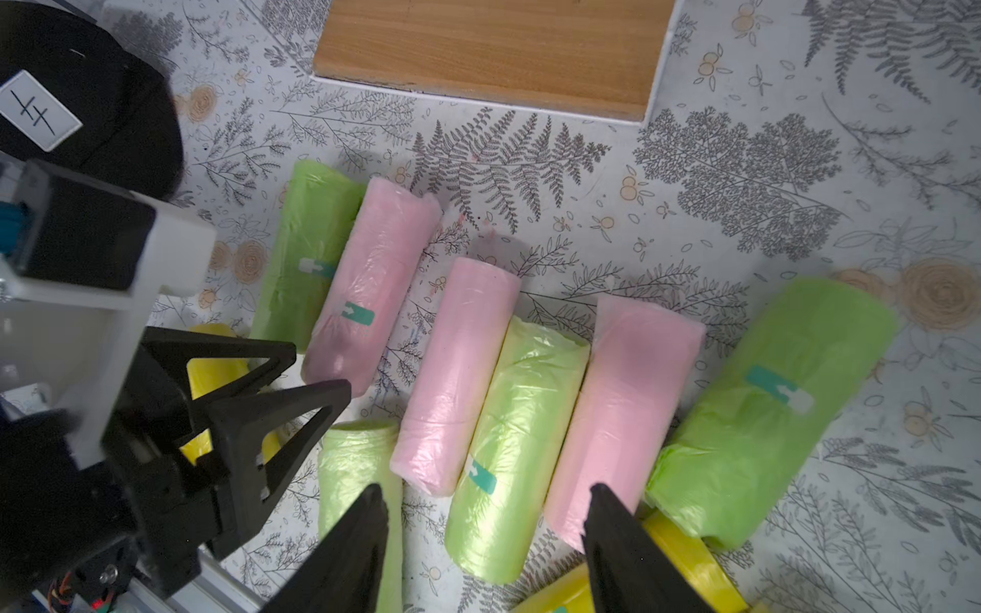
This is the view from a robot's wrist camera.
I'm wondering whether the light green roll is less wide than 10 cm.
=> Yep.
